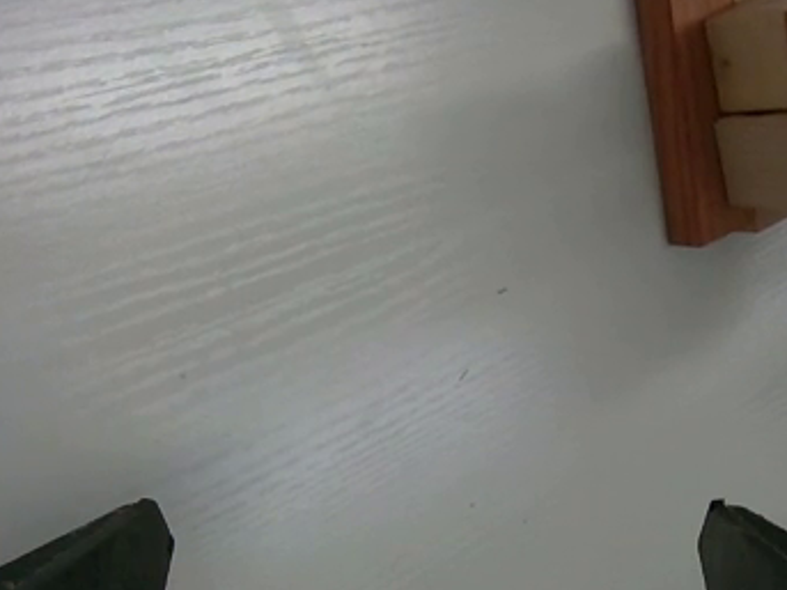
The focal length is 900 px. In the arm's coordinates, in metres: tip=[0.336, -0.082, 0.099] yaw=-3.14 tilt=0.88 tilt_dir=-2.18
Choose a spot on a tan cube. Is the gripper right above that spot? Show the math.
Tan cube: at (765, 72)
Where the gripper would land: (222, 432)
Error right in the image ≈ 0.162 m
Error up in the image ≈ 0.098 m
Image right, in the arm's axes = (cos(yaw), sin(yaw)) = (cos(-3.14), sin(-3.14)) = (-1.000, -0.002)
Image up, in the arm's axes = (-sin(yaw), cos(yaw)) = (0.002, -1.000)
Move = error right × image right + error up × image up = 0.162 × (-1.000, -0.002) + 0.098 × (0.002, -1.000) = (-0.162, -0.098) m
Goal = tip + move = (0.336, -0.082) + (-0.162, -0.098) = (0.174, -0.180) m
Length of the move = √((-0.162)² + (-0.098)²) = 0.189 m
Lined up (within 0.02 m)? 0.189 ≥ 0.02, so no
